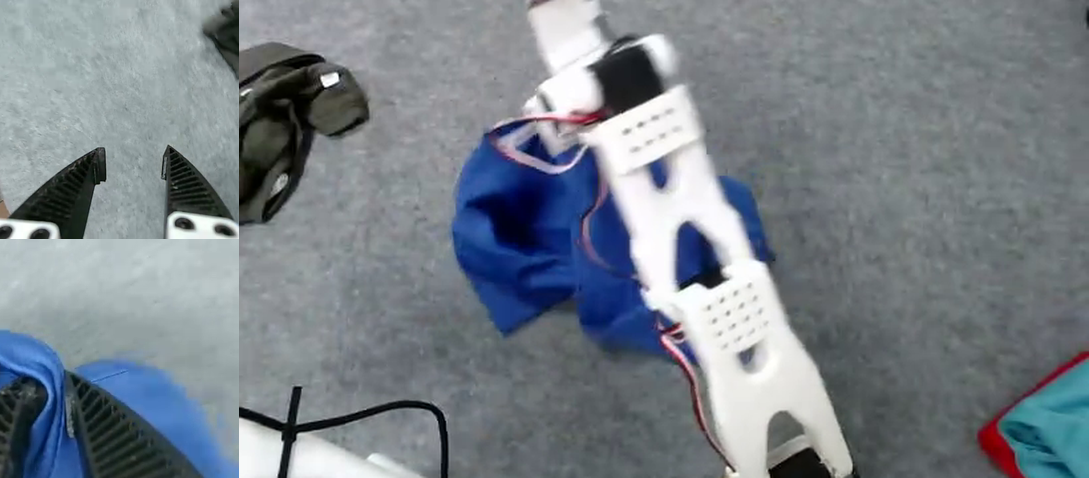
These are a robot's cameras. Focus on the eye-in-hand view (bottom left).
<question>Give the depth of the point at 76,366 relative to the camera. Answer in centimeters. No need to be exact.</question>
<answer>24cm</answer>
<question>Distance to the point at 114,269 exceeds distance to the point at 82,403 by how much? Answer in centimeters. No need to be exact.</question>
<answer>11cm</answer>
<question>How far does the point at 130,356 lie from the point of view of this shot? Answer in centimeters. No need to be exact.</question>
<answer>24cm</answer>
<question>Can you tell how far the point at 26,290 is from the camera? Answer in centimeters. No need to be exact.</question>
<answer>23cm</answer>
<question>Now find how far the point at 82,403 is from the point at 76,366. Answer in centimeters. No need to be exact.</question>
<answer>11cm</answer>
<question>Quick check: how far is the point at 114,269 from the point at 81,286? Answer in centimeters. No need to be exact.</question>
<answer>2cm</answer>
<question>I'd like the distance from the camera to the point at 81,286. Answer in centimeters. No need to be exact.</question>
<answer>23cm</answer>
